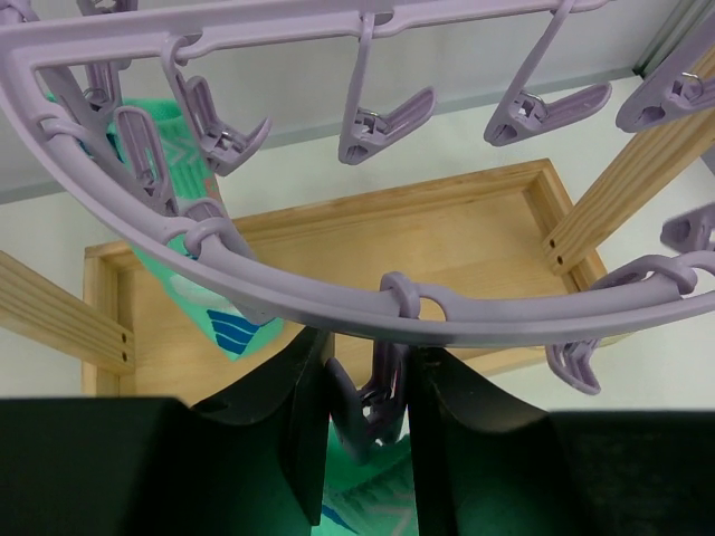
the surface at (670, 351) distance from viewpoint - 50.3 cm
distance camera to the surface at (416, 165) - 61.1 cm
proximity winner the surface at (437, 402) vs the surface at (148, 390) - The surface at (437, 402)
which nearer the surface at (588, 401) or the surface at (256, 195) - The surface at (588, 401)
